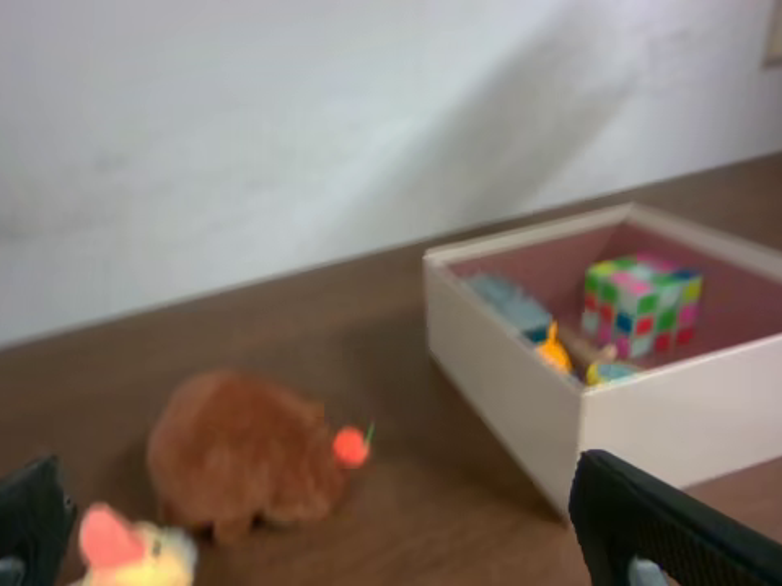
Hey, can you tell whether the gripper is left or right of the brown plush in this picture? right
Would the gripper be moving toward the cube at (641, 290) if it traveled left? Yes or no? No
Please state whether the cube at (641, 290) is down or up from the brown plush in the image frame. up
